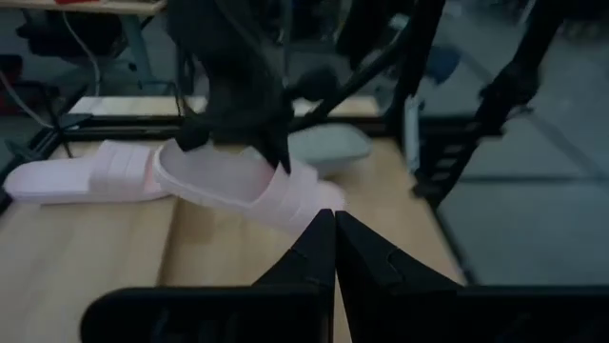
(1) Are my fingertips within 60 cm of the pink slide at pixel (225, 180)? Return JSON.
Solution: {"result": true}
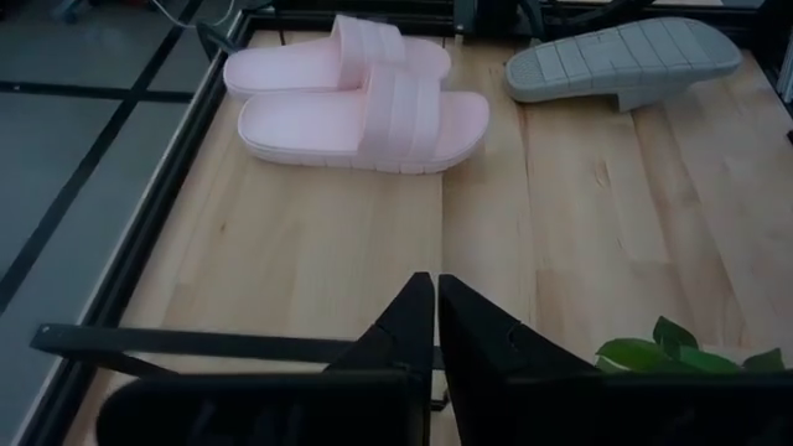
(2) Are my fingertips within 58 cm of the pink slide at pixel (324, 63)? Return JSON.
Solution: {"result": true}
